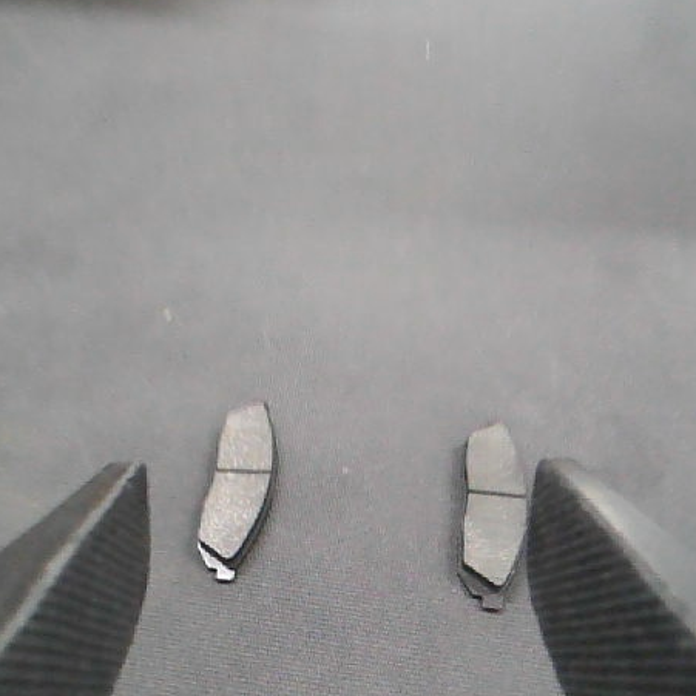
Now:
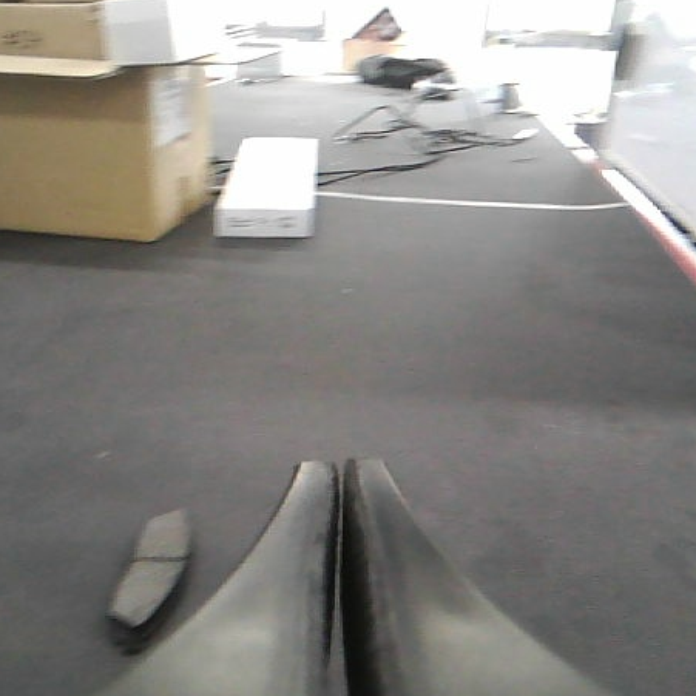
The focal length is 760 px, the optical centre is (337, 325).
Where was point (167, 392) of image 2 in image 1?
[229, 221]
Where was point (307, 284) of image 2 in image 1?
[381, 40]
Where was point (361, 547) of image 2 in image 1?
on the gripper
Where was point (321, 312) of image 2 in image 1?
[400, 88]
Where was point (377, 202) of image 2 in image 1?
out of view
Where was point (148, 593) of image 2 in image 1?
[238, 515]
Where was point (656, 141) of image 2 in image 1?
out of view
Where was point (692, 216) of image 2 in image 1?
out of view
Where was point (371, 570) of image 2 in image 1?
on the gripper
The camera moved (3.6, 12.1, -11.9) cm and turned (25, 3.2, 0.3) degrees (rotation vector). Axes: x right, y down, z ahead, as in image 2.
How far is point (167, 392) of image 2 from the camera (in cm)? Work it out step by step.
Same point in image 1: (229, 221)
Lens distortion: small
Corrected for the turn = (229, 221) rotated by (-25, -3.2, -0.3) degrees = (180, 562)
Disparity in y = 562 - 392 = 170 px
Pixels from centre = 562 - 325 = 237 px
Depth = (focal length * move down - pixels from centre * move ahead) / disparity = (760 * 12.1 - 237 * (-11.9)) / 170 = (9196 - (-2820.3)) / 170 = 12016.3 / 170 = 70.7 cm
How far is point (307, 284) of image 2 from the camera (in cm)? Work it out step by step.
Same point in image 1: (381, 40)
Lens distortion: small
Corrected for the turn = (381, 40) rotated by (-25, -3.2, -0.3) degrees = (336, 384)
Disparity in y = 384 - 284 = 100 px
Pixels from centre = 384 - 325 = 59 px
Depth = (focal length * move down - pixels from centre * move ahead) / disparity = (760 * 12.1 - 59 * (-11.9)) / 100 = (9196 - (-702.1)) / 100 = 9898.1 / 100 = 99.0 cm
